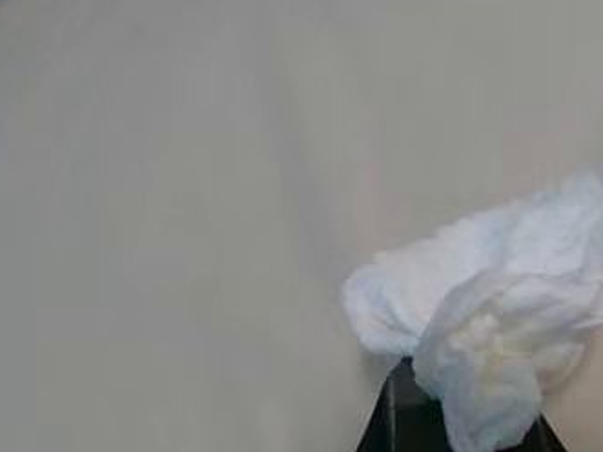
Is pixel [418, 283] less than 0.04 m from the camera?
nope
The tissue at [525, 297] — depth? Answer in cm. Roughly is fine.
around 9 cm
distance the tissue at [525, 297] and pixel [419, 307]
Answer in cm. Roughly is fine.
around 2 cm
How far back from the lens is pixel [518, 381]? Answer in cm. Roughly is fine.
around 8 cm
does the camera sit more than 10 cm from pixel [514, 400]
nope
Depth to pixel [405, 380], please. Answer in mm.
around 85 mm
